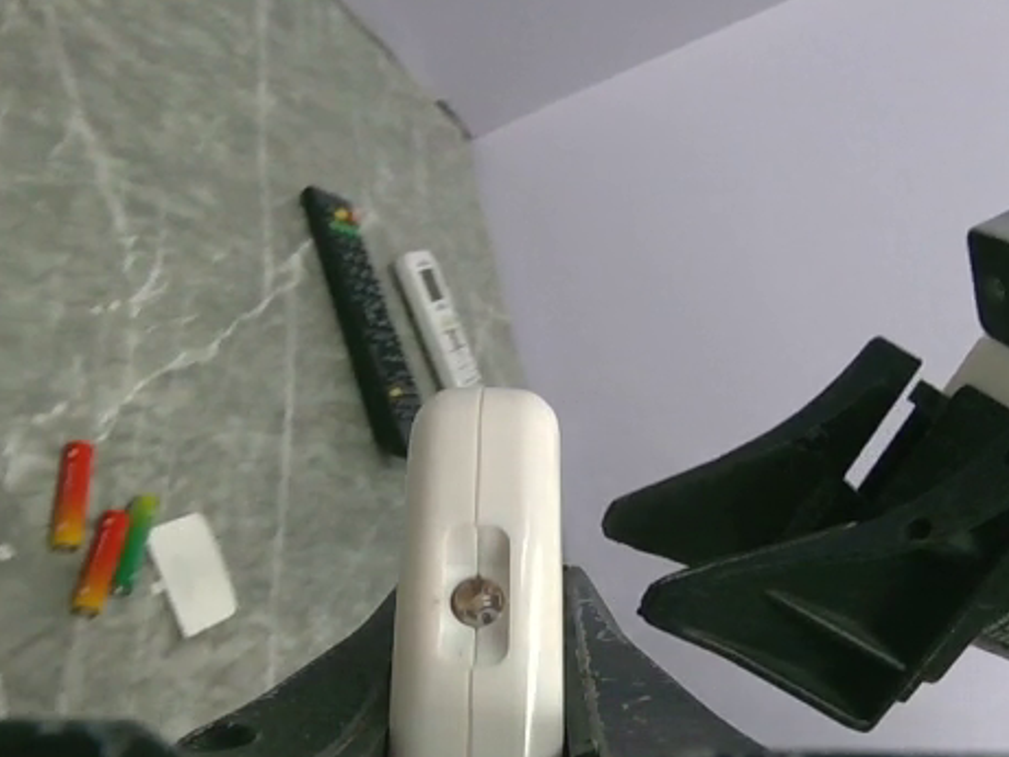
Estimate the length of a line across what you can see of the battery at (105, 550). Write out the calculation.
True size ≈ 4.4 cm
Opposite edges: (84, 615), (119, 510)
Size in the image = √((119 − 84)² + (615 − 510)²) = 111 px
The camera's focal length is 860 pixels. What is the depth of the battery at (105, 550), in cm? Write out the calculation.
Depth = focal length × true size ÷ size in the image = 860 × 4.4 ÷ 111 = 34.1 cm
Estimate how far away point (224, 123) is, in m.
0.49
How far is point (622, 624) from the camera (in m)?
0.86
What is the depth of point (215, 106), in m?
0.49
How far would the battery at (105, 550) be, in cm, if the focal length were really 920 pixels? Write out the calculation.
Depth = focal length × true size ÷ size in the image = 920 × 4.4 ÷ 111 = 36.5 cm
